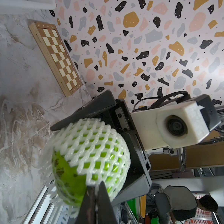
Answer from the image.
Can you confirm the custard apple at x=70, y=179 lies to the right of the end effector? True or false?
false
